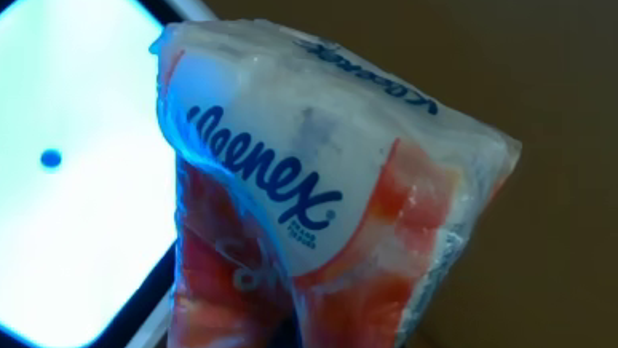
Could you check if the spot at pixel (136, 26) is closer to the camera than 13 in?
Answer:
yes
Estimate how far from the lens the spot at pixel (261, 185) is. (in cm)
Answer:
7.3 cm
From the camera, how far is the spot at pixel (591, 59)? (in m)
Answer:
0.161 m
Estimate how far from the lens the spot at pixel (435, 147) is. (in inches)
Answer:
2.7 in
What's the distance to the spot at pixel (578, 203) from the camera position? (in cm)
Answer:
20.6 cm
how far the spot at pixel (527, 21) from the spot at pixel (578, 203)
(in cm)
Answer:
8.5 cm
